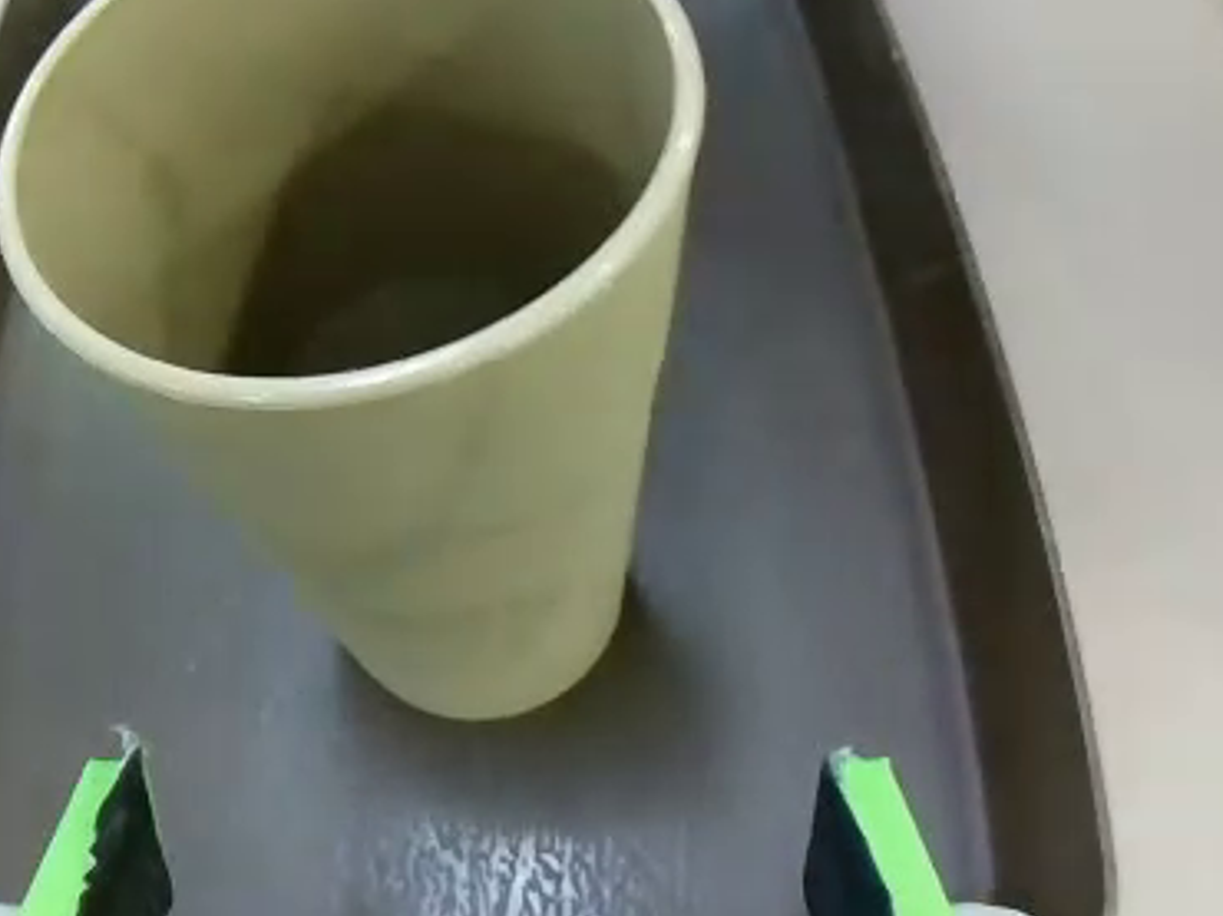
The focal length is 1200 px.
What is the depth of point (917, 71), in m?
0.34
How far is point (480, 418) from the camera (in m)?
0.13
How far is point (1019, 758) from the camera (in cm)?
23.3
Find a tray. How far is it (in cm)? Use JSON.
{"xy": [391, 868], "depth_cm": 24.8}
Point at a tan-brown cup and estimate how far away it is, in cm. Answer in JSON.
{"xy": [345, 173], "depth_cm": 20.9}
